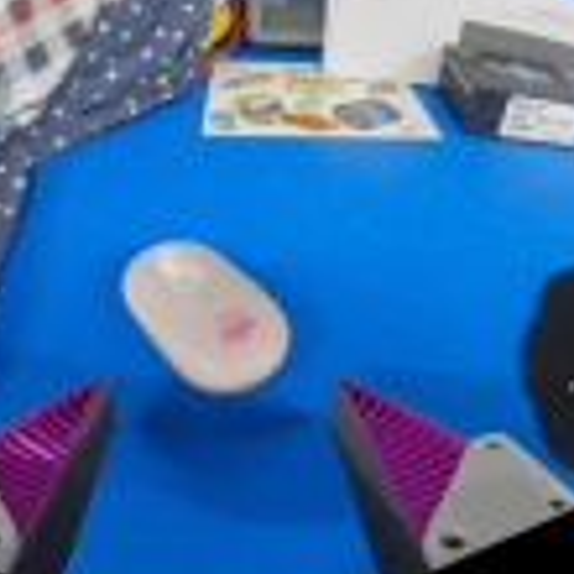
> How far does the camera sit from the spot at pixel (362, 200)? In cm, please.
Around 32.3cm.
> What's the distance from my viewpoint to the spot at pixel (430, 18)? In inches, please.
Around 15.2in.
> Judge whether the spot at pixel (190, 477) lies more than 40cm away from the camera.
No.
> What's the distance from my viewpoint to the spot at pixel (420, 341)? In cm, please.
Around 25.1cm.
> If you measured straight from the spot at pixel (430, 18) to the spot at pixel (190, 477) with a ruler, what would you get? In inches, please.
Around 17.4in.
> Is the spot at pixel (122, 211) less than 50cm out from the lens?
Yes.
